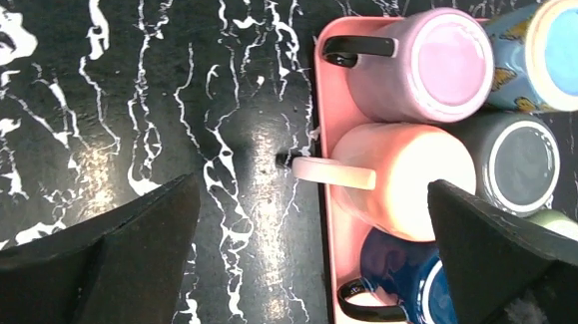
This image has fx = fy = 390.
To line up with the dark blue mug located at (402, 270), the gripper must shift right.
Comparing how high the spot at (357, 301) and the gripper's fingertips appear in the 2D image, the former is lower.
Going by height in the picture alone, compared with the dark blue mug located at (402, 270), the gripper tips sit higher.
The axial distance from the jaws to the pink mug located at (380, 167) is 7 centimetres.
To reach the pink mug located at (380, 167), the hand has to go right.
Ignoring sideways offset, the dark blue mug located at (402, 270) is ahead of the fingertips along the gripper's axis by 3 centimetres.
